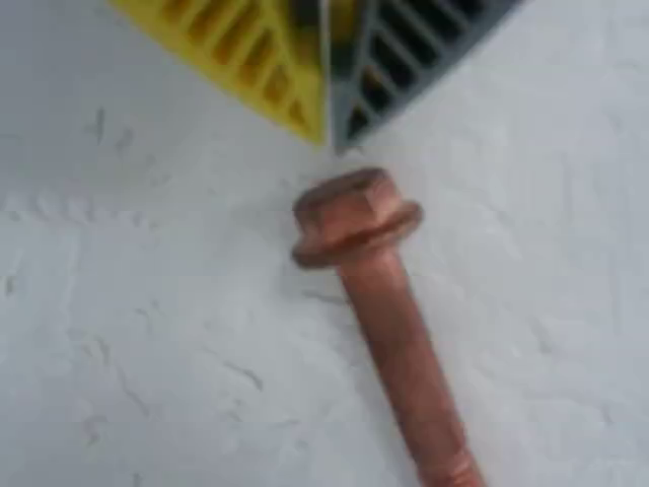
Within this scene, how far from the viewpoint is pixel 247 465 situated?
0.140 metres

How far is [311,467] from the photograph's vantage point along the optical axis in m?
0.140

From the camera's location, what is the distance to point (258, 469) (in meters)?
0.140

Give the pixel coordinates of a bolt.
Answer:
(390, 305)

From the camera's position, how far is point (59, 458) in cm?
13.8
